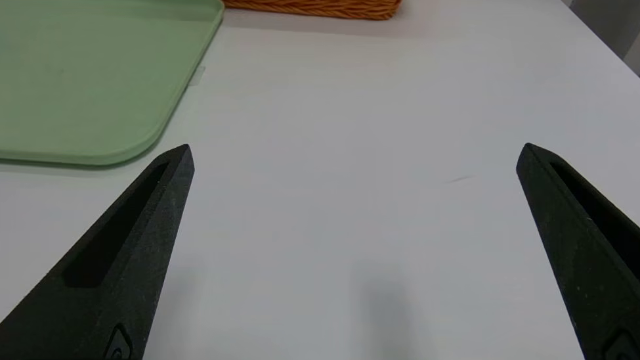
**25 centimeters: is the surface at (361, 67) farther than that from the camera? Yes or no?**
Yes.

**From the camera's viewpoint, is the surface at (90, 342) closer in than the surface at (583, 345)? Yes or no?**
Yes.

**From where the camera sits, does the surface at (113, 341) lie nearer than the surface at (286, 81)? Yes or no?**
Yes.

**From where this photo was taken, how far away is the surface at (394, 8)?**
About 44.4 centimeters.

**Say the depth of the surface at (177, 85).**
About 33.1 centimeters.

